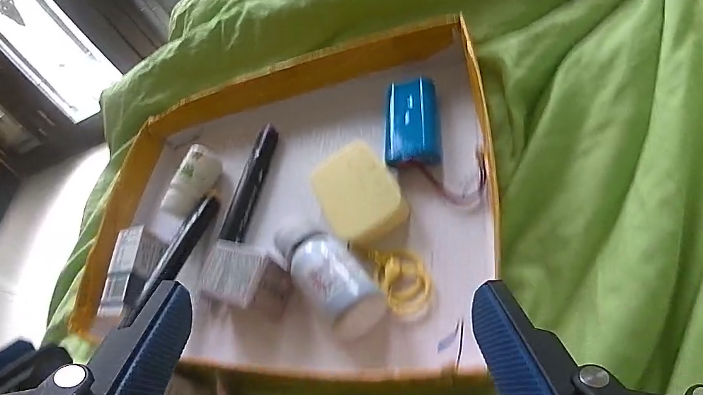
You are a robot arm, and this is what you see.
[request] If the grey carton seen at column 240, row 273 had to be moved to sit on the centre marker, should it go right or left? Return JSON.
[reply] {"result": "right"}
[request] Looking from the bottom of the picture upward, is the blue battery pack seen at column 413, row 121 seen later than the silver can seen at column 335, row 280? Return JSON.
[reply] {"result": "yes"}
